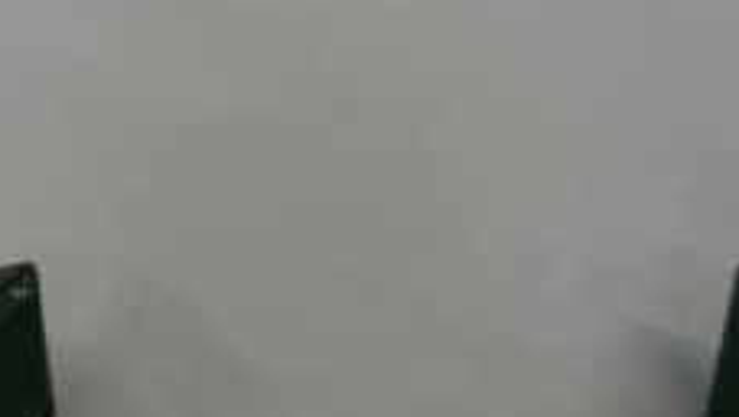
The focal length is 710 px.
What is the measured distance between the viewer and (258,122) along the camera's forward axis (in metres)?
0.123

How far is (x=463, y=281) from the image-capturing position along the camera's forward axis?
0.111m

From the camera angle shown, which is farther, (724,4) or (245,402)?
(724,4)

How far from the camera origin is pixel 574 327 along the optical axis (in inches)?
4.28

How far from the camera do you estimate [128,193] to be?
0.375ft

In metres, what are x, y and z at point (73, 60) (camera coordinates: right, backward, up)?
(-0.054, -0.127, 0.027)

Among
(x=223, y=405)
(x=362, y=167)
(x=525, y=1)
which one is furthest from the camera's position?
(x=525, y=1)

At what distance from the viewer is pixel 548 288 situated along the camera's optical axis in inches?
4.40

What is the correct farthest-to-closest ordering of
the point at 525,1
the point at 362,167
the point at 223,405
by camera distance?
1. the point at 525,1
2. the point at 362,167
3. the point at 223,405

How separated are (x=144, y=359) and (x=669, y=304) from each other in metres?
0.080

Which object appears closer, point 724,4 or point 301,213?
point 301,213

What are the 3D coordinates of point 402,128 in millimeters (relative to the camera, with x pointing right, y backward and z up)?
(5, -125, 14)

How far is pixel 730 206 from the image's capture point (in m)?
0.122

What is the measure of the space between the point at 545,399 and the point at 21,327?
0.072m

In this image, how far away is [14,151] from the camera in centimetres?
11.7

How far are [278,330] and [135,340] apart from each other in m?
0.021

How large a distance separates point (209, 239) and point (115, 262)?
1.5 cm

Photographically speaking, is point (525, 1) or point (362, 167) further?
point (525, 1)

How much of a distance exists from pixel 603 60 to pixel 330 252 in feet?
0.212

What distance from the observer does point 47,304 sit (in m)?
0.104

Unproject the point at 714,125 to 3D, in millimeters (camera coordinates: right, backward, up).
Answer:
(60, -130, 14)

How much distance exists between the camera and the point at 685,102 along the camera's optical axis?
0.132m
